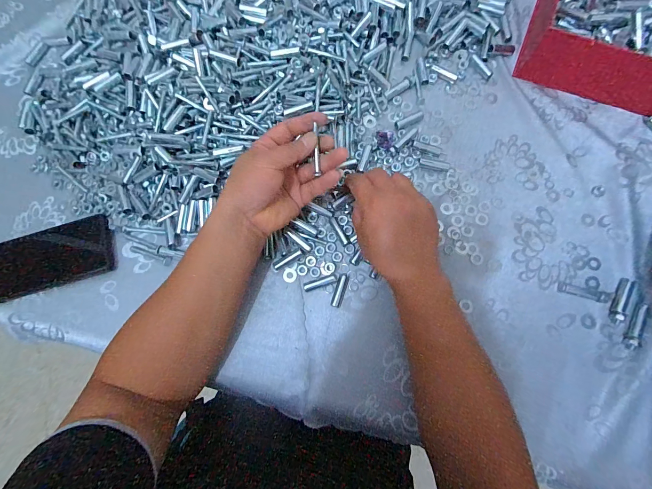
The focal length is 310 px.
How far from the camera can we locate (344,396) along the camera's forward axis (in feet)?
1.19

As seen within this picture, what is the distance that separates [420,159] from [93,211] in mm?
434

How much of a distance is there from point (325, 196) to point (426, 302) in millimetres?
176

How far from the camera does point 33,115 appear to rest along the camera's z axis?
0.44 meters

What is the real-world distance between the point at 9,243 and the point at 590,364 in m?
0.72

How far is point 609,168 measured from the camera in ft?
1.32

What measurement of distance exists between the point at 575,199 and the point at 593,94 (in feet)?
0.54

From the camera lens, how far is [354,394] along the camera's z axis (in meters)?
0.36

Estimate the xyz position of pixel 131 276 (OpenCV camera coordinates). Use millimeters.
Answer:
(-245, 40, 397)

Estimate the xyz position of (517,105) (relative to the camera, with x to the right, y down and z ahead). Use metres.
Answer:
(0.262, -0.190, 0.430)

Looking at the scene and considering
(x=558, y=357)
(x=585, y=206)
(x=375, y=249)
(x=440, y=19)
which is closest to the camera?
(x=375, y=249)

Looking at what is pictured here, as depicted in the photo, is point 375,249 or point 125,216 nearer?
point 375,249

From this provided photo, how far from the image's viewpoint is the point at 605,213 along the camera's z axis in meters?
0.39

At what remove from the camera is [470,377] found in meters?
0.30

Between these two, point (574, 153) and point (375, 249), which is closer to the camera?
point (375, 249)

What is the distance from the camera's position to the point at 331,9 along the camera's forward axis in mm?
427

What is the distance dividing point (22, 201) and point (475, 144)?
61.1 cm

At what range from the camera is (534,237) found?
0.39m

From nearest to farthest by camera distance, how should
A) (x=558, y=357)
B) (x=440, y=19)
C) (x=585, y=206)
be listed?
(x=558, y=357), (x=585, y=206), (x=440, y=19)

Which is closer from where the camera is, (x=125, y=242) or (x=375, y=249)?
(x=375, y=249)

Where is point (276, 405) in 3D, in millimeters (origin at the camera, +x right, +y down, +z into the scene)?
(-58, 188, 366)

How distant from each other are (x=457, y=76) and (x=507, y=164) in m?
0.14

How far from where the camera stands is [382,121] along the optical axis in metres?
0.43
